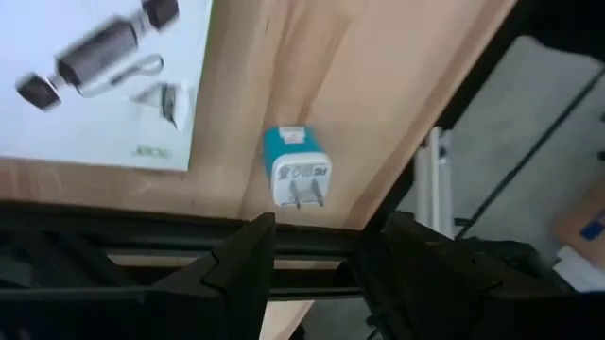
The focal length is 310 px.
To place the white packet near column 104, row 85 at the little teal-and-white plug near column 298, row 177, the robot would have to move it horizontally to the right in the image.
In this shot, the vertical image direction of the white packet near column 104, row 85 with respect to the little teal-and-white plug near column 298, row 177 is up.
